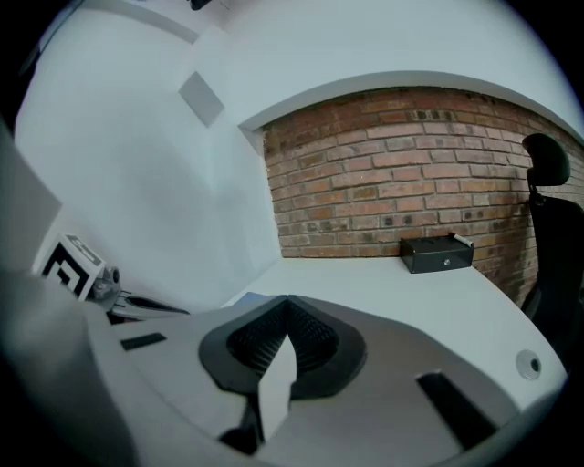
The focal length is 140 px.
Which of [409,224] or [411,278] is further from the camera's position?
[409,224]

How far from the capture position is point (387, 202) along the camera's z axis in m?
0.467

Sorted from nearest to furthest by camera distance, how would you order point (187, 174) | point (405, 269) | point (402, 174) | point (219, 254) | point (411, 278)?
point (411, 278)
point (405, 269)
point (402, 174)
point (187, 174)
point (219, 254)

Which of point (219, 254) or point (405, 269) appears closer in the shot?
point (405, 269)

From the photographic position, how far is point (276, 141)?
1.996 feet

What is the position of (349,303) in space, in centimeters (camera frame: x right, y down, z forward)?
(15.1, 19.0, 31.1)

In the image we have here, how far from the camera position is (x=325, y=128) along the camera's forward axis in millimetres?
503

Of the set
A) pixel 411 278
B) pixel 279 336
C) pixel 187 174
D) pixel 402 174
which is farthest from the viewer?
pixel 187 174

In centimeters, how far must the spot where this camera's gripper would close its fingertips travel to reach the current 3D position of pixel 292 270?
46.7

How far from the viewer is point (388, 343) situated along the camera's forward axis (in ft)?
0.140

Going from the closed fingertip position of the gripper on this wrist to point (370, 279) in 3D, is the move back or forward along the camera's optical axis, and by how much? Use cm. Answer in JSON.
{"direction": "forward", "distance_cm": 28.1}

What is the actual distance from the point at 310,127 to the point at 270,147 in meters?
0.218

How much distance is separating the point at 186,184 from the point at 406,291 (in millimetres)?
821

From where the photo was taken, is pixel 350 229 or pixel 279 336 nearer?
pixel 279 336

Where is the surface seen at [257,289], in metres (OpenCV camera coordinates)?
(-0.113, 0.210, 0.447)

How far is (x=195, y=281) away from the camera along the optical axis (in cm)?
46.4

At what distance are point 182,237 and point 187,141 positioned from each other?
405 millimetres

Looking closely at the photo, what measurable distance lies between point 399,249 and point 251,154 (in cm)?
76.6

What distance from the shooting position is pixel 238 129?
51.9cm

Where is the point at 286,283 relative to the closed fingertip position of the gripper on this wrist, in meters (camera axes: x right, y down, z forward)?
(-0.006, 0.138, 0.358)

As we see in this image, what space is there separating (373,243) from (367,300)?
0.286 metres

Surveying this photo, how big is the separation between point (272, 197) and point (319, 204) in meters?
0.243

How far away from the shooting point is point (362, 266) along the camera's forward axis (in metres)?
0.476

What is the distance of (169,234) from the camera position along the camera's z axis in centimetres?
39.6

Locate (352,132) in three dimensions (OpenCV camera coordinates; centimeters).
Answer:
(25.0, -38.8, 46.4)

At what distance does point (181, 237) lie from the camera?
43.5 centimetres

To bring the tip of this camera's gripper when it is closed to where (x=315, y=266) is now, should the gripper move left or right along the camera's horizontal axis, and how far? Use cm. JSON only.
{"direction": "right", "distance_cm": 10.9}
